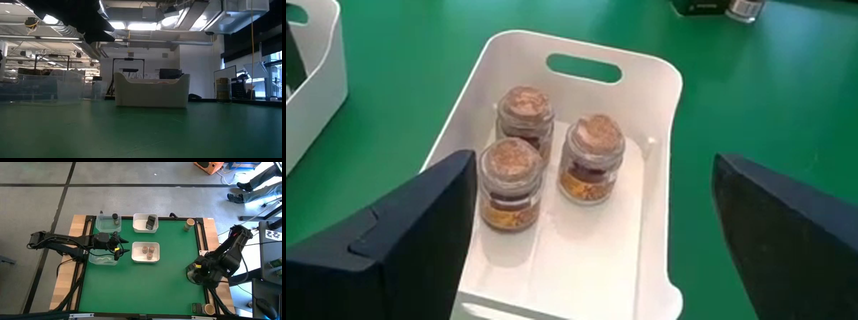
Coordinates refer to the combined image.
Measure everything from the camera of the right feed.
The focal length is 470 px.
* **finger-to-white tray near (643, 96) gap:** 0.249m.
